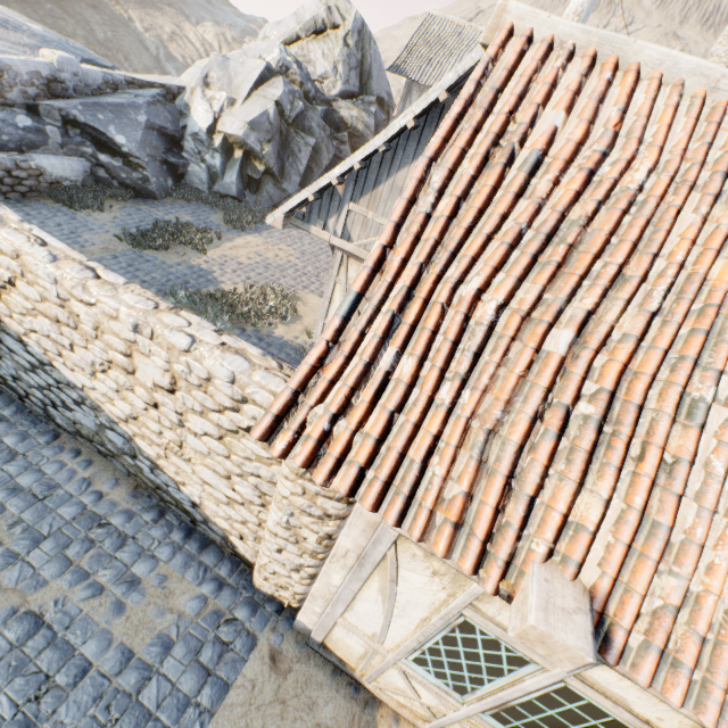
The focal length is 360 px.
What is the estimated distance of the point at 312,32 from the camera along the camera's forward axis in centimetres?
1510

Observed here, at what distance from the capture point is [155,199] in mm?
12414

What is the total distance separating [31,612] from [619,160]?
6.95 meters

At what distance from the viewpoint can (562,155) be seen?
9.53ft

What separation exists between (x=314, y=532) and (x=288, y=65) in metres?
17.5

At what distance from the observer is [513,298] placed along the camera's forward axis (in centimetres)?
274

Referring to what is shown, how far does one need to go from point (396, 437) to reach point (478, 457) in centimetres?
57

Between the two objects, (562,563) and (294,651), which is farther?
(294,651)

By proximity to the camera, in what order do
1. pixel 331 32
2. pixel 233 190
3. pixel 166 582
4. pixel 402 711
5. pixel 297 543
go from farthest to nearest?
pixel 331 32, pixel 233 190, pixel 166 582, pixel 402 711, pixel 297 543

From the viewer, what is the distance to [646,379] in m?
2.50

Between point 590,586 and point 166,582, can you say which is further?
point 166,582

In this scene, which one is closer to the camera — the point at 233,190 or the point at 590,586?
the point at 590,586

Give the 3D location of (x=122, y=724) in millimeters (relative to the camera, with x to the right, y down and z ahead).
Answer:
(-2250, 3352, 3389)

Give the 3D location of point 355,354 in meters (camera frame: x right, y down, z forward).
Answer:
(-0.07, -0.07, 2.79)

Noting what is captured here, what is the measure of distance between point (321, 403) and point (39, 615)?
3.98 meters

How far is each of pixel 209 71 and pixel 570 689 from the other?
19.0m

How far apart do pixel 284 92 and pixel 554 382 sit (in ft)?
51.9

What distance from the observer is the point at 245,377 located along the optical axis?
3039 mm

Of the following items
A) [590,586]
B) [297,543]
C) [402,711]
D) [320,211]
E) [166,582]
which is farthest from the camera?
[320,211]

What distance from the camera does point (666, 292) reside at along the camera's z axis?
8.61 ft

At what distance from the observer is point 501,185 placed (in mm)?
2969

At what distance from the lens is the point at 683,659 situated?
2.14m

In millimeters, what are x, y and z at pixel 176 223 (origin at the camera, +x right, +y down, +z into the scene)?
(-5839, -4384, 11359)
